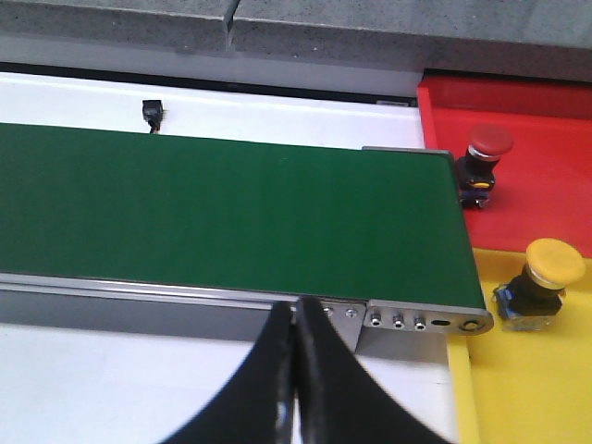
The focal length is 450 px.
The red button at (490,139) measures 3.5 centimetres across.
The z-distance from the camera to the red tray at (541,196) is 45.6 centimetres.
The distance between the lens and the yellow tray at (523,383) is 32.8 centimetres.
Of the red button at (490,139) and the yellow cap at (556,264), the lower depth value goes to the yellow cap.
